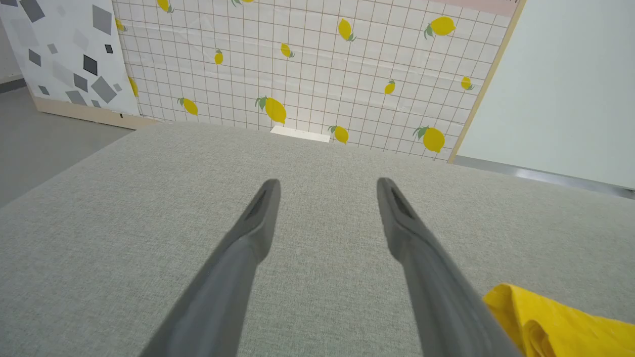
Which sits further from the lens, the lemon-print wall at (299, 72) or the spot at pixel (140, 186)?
lemon-print wall at (299, 72)

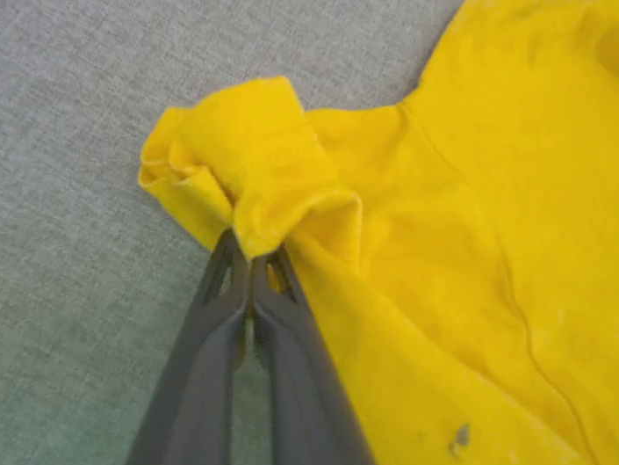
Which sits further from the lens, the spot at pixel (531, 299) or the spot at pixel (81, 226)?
spot at pixel (531, 299)

